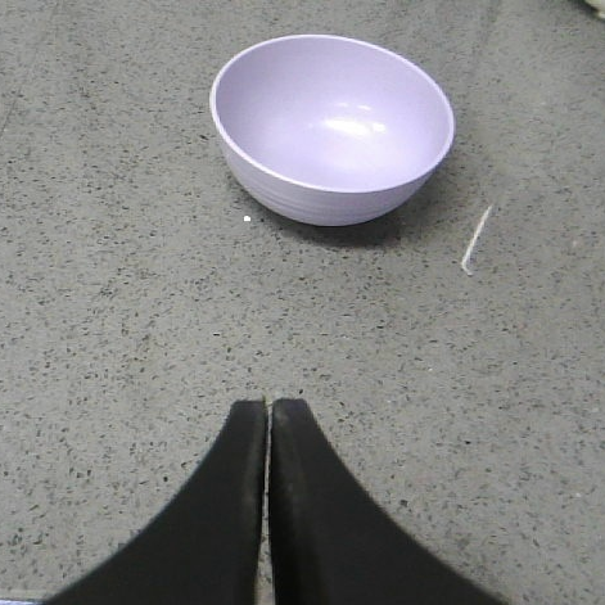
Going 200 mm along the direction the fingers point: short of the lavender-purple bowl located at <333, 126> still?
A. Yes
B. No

A

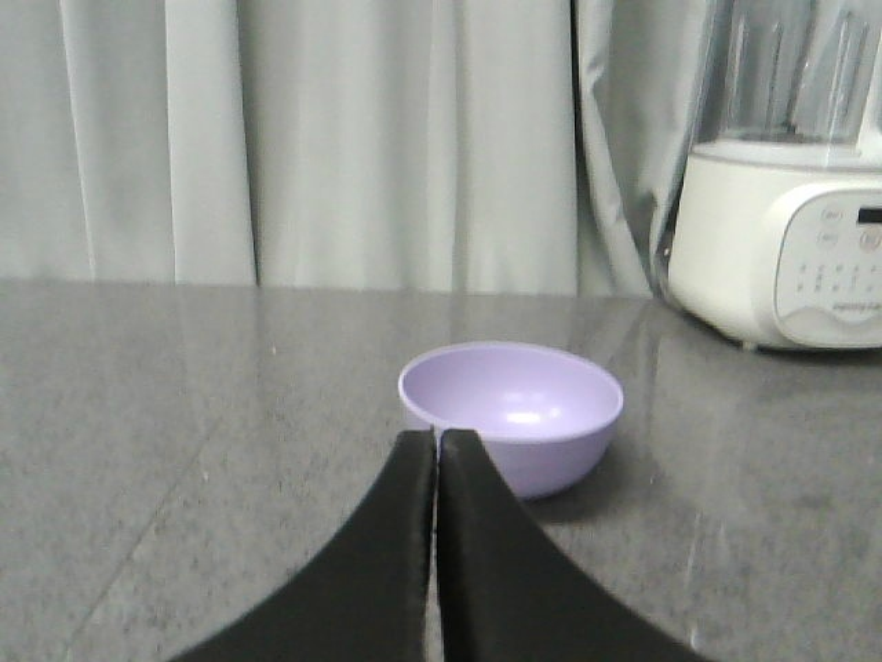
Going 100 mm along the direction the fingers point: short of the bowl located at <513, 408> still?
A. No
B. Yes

B

